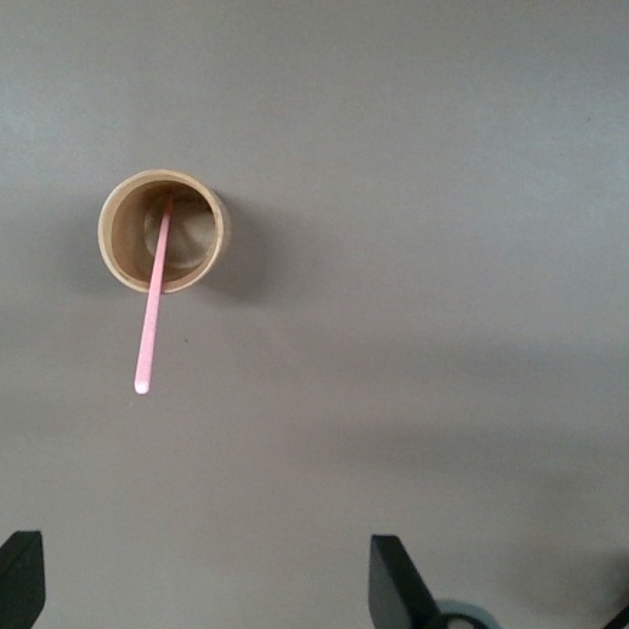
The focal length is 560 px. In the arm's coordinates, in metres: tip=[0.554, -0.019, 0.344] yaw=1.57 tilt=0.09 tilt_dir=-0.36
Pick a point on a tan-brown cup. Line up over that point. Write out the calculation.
Tan-brown cup: pixel (128, 235)
Spot straight below the gripper: (244, 336)
Gap right in the picture ≈ -0.085 m
Gap up in the picture ≈ 0.091 m
Picture right, in the arm's axes = (cos(yaw), sin(yaw)) = (cos(1.57), sin(1.57)) = (0.001, 1.000)
Picture up, in the arm's axes = (-sin(yaw), cos(yaw)) = (-1.000, 0.001)
Move = gap right × picture right + gap up × picture up = -0.085 × (0.001, 1.000) + 0.091 × (-1.000, 0.001) = (-0.091, -0.085) m
New position = tip + move = (0.554, -0.019) + (-0.091, -0.085) = (0.463, -0.104) m
Distance to move = √((-0.091)² + (-0.085)²) = 0.125 m
Lined up before the move (within 0.02 m)? 0.125 ≥ 0.02, so no
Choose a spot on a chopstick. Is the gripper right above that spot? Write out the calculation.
Chopstick: pixel (154, 293)
Spot straight below the gripper: (244, 336)
Gap right in the picture ≈ -0.054 m
Gap up in the picture ≈ 0.054 m
Picture right, in the arm's axes = (cos(yaw), sin(yaw)) = (cos(1.57), sin(1.57)) = (0.001, 1.000)
Picture up, in the arm's axes = (-sin(yaw), cos(yaw)) = (-1.000, 0.001)
Move = gap right × picture right + gap up × picture up = -0.054 × (0.001, 1.000) + 0.054 × (-1.000, 0.001) = (-0.054, -0.054) m
New position = tip + move = (0.554, -0.019) + (-0.054, -0.054) = (0.500, -0.073) m
Distance to move = √((-0.054)² + (-0.054)²) = 0.076 m
Lined up (within 0.02 m)? 0.076 ≥ 0.02, so no
